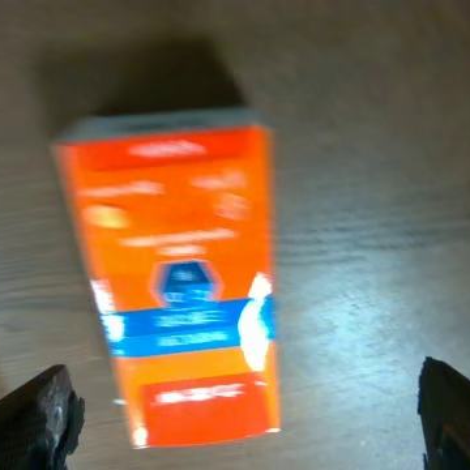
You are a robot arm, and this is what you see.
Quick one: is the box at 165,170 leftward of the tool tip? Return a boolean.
true

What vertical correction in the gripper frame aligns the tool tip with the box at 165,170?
up 0.031 m

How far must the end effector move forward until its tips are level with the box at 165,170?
0.066 m

